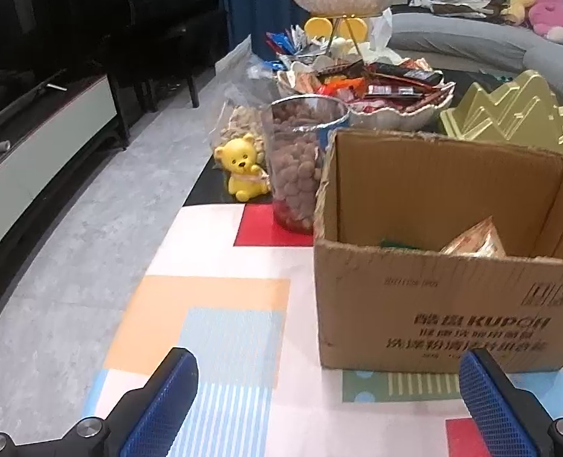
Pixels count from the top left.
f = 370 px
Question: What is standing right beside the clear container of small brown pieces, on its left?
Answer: A small yellow bear figure stands just to the left of the clear container.

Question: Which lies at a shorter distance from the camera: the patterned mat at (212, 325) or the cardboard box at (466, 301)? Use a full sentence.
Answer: Between the patterned mat at (212, 325) and the cardboard box at (466, 301), the one more in the foreground is the cardboard box.

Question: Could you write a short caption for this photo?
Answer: An open cardboard box sits on a colourful patterned surface, with snacks and a little bear figure behind it.

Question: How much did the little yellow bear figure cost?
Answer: The photo gives no way to tell what the bear figure cost.

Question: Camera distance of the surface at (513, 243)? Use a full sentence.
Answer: The estimated depth of the surface at (513, 243) from the camera is 13.5 in.

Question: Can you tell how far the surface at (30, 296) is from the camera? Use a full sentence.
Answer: From the viewpoint of this photo, the surface at (30, 296) is 39.1 in away.

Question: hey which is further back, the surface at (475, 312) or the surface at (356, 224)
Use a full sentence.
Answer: Between the surface at (356, 224) and the surface at (475, 312), the one that lies farther from the camera is the surface at (356, 224).

